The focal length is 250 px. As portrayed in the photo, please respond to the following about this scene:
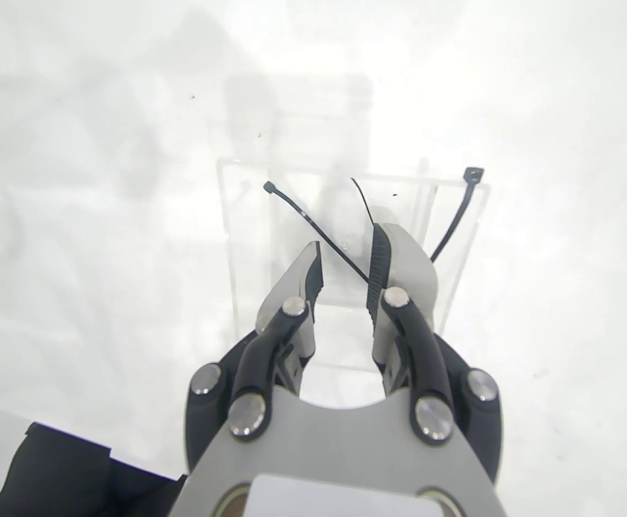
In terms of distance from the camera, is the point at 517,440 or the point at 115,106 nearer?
the point at 115,106

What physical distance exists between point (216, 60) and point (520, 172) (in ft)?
0.493

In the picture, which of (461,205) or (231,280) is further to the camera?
(231,280)

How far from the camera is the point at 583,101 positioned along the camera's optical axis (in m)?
0.089

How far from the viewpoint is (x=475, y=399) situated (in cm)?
6.1

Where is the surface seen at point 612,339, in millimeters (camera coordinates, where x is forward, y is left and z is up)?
(136, -188, -51)

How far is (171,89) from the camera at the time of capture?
11.7 cm

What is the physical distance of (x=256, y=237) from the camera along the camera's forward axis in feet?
0.473

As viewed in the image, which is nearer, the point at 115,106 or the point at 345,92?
the point at 345,92

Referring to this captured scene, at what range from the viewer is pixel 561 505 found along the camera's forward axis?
0.216 metres

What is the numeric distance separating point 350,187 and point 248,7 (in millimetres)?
84

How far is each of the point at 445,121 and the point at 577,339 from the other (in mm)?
161

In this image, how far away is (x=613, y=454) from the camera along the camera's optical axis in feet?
0.586

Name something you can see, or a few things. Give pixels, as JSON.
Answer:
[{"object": "clear stand", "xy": [245, 244]}]

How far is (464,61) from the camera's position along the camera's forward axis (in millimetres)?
91

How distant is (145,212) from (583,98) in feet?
0.730

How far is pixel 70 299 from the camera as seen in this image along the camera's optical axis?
0.187m

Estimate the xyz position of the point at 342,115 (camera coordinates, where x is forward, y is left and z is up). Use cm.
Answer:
(10.8, -1.4, 6.7)
